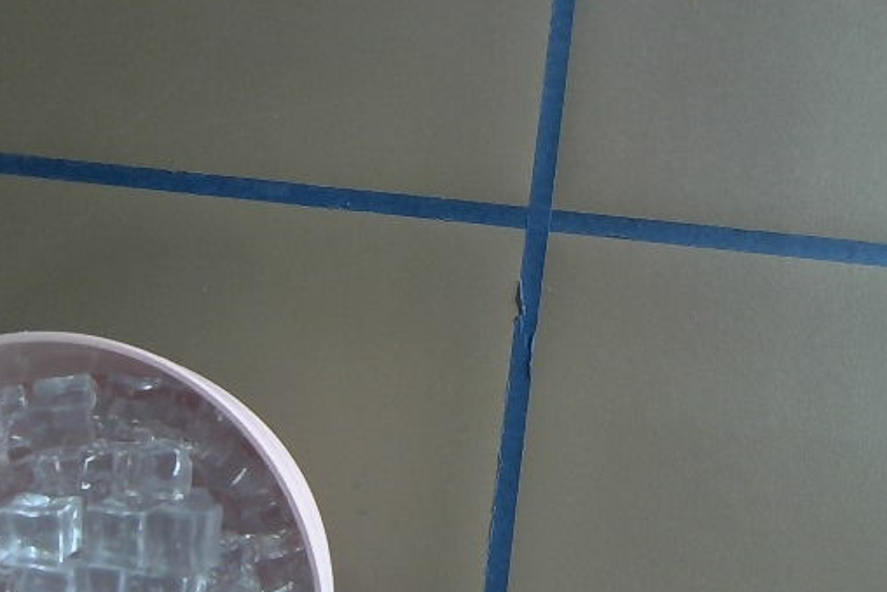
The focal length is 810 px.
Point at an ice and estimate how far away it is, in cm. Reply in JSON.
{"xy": [41, 528], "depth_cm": 31.1}
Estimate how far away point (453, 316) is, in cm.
36.8
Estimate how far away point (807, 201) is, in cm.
36.2
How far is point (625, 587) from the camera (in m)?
0.356
